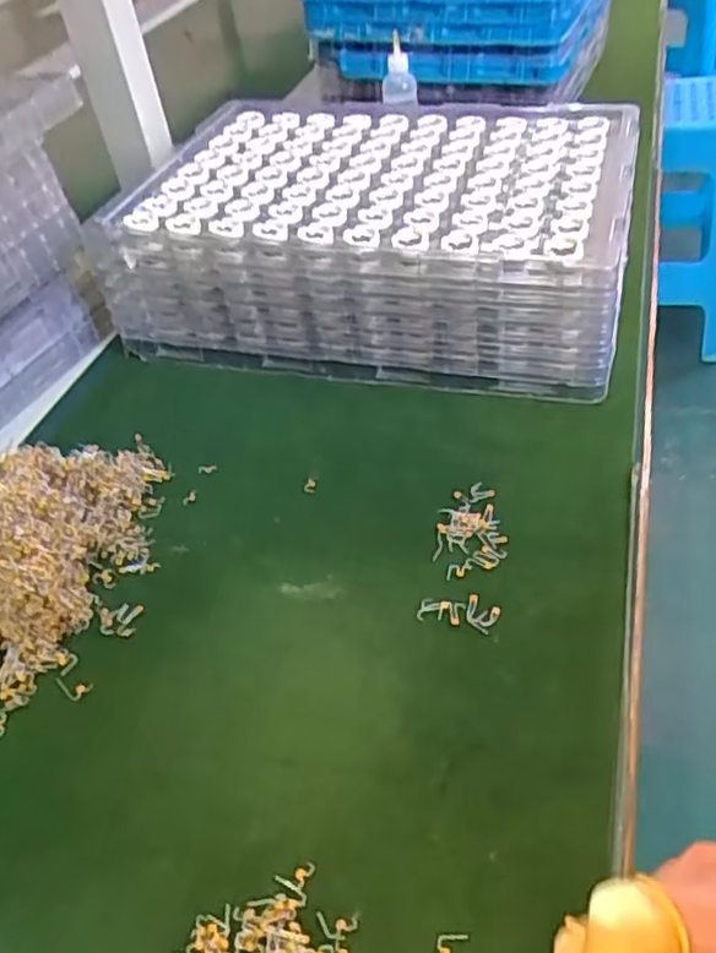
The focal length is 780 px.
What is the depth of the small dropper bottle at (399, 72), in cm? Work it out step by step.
Edges: (396, 30), (395, 104)
True size: about 7.6 cm
Apparent size = sqrt((396 - 395)^2 + (104 - 30)^2) = 74 px
Depth = focal length * true size / apparent size = 780 * 7.6 / 74 = 80.1 cm
